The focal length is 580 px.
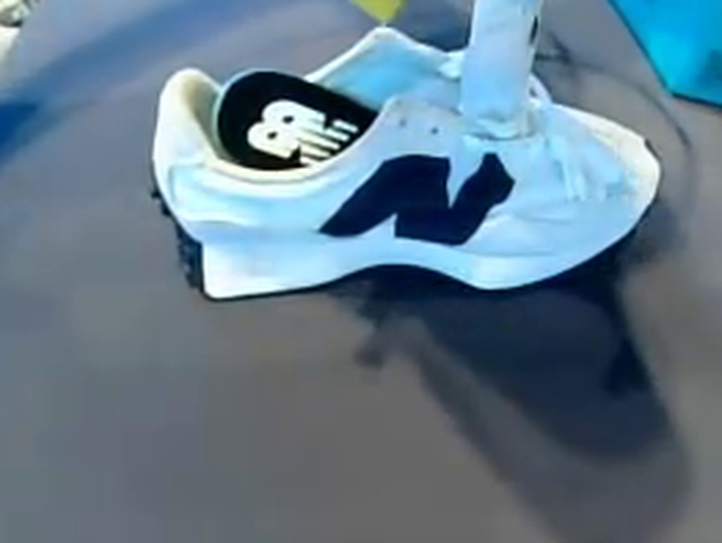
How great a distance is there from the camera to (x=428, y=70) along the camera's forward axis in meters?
0.296

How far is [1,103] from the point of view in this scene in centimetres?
47.4

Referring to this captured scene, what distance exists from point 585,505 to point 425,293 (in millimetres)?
145

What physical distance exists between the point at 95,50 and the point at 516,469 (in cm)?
52.1

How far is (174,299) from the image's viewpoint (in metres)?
0.331

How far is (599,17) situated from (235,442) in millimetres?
527

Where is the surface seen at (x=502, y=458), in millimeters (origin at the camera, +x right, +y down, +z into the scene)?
(72, 91, 274)

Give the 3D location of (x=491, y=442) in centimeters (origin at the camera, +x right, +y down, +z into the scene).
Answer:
(6.7, 8.4, 27.9)

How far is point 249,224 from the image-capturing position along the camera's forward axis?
0.933ft

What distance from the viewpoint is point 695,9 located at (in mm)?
387

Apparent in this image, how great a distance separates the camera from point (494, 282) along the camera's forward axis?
0.322 m

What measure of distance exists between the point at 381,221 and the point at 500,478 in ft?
0.465

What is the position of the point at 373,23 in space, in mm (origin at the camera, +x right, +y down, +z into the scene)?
(13, -228, 494)

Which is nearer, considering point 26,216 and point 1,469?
point 1,469

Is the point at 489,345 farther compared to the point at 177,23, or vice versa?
the point at 177,23

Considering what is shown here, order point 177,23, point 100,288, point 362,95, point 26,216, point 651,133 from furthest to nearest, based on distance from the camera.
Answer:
point 177,23
point 651,133
point 26,216
point 100,288
point 362,95

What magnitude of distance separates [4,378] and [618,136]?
0.403 meters

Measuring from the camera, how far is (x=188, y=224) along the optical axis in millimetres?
291

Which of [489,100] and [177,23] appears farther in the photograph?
[177,23]

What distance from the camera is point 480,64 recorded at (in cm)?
24.2

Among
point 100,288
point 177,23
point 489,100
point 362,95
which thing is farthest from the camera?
point 177,23

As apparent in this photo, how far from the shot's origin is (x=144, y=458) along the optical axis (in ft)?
0.905

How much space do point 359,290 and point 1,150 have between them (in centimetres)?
34.7
